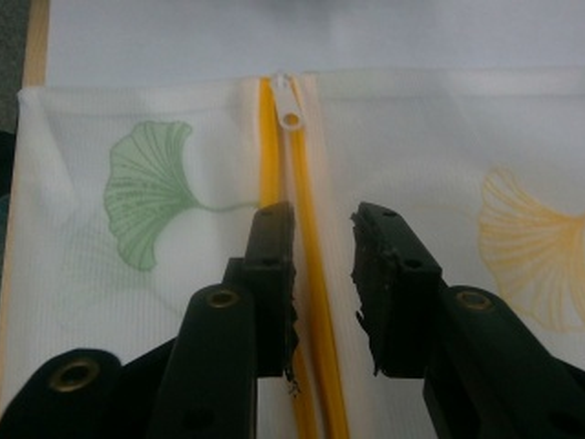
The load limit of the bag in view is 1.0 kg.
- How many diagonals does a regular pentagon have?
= Five
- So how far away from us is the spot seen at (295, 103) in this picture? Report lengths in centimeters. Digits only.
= 15.1
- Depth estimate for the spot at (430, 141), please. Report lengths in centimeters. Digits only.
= 15.6
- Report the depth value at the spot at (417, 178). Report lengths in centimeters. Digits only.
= 14.7
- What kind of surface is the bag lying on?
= A plain white surface
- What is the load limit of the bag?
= 1.0 kg
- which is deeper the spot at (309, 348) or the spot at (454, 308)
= spot at (309, 348)
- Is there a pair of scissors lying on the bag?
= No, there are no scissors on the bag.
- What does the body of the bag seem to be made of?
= Thin, fine mesh fabric
